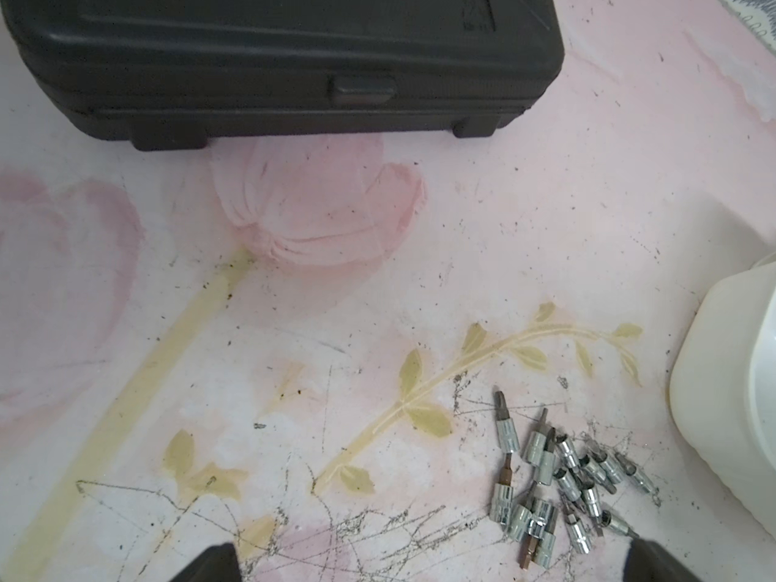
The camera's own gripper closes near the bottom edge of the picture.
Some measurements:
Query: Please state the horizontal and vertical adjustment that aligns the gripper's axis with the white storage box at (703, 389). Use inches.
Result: 7.1 in to the right, 2.6 in down
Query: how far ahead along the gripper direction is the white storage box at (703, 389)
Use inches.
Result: 6.6 in
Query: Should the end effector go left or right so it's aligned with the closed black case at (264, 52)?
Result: left
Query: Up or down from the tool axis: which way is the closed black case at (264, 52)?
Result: up
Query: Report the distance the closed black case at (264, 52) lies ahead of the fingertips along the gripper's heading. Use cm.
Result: 11.9 cm
